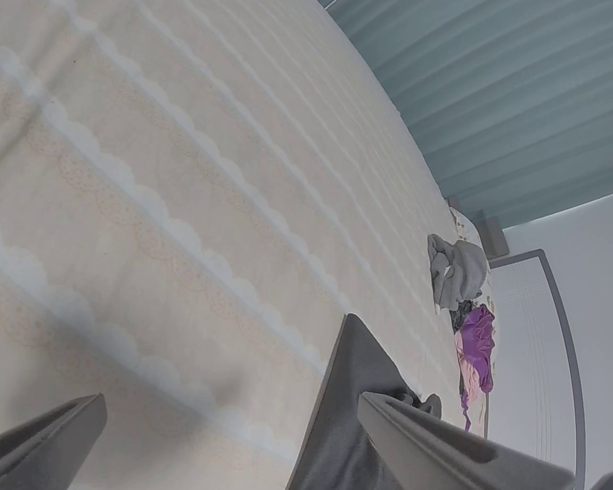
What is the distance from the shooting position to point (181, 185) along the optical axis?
0.17 meters

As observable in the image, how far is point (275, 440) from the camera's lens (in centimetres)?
16.7

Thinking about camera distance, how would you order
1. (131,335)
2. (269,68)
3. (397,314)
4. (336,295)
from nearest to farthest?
(131,335) < (336,295) < (269,68) < (397,314)

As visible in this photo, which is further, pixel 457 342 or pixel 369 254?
pixel 457 342

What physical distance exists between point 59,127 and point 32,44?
0.08 meters

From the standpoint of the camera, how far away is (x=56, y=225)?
0.10 m

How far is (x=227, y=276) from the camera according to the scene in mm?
176

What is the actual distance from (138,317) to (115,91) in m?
0.15

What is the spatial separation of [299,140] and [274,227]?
0.14m

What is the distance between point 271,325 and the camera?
196 mm

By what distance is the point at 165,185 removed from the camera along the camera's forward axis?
158mm

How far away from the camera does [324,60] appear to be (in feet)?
1.79

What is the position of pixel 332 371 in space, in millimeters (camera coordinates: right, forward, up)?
(26, 230, -108)

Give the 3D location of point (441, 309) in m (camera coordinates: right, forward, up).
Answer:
(0.339, 0.664, -0.152)

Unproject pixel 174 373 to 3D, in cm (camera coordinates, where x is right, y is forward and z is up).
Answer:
(-6.8, 12.7, -7.0)

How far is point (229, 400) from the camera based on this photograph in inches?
5.87

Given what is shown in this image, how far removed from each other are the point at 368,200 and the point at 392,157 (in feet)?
1.08

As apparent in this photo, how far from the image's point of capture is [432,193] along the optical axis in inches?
42.41

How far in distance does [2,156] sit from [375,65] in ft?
5.48

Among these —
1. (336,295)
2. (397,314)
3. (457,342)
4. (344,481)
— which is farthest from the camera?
(457,342)

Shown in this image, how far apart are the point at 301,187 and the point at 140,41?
20.1cm

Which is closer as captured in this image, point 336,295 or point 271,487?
point 271,487

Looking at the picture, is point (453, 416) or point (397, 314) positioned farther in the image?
point (453, 416)
